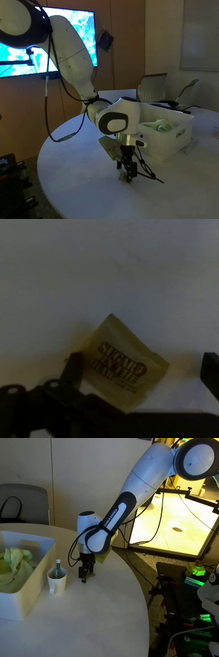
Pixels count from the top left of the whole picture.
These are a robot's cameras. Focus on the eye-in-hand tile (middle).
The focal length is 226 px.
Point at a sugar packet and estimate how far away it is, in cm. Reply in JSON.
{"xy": [122, 364], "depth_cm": 14.9}
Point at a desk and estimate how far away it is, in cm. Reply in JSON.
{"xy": [24, 293], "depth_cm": 14.9}
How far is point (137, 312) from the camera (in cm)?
15.3
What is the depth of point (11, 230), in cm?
14.0
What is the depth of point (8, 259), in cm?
14.4
